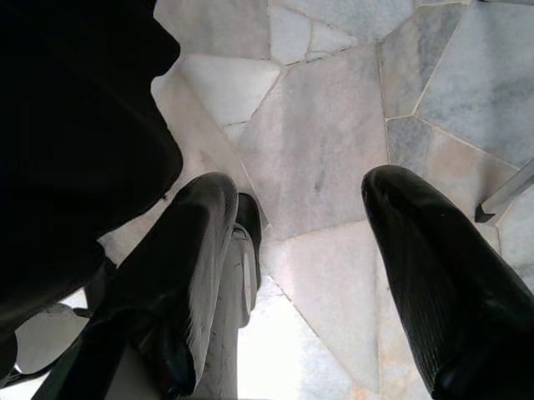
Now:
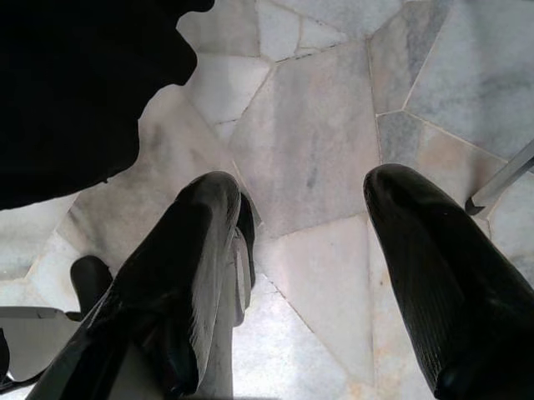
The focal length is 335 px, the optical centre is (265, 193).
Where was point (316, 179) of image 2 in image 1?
[324, 183]
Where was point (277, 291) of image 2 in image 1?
[282, 293]
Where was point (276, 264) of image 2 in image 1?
[282, 267]
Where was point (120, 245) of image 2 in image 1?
[127, 244]
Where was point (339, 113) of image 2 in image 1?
[348, 117]
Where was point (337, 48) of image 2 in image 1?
[348, 52]
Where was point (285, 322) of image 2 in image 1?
[290, 325]
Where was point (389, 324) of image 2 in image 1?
[395, 330]
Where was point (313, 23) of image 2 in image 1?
[324, 27]
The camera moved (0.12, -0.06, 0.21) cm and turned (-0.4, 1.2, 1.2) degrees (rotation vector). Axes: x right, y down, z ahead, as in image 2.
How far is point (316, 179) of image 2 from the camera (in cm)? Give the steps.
Match in image 1: (324, 183)
Lens distortion: small
With the camera's turn undone = (324, 183) rotated by (0.4, -1.2, -1.2) degrees = (317, 180)
Parallax in x = 317 - 316 = 1 px, too small to triangulate
Depth by eye ≈ 64.1 cm
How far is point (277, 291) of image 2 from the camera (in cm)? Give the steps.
Match in image 1: (282, 293)
Lens distortion: small
With the camera's turn undone = (282, 293) rotated by (0.4, -1.2, -1.2) degrees = (277, 290)
Parallax in y = 290 - 291 = -1 px, too small to triangulate
Depth by eye ≈ 64.7 cm
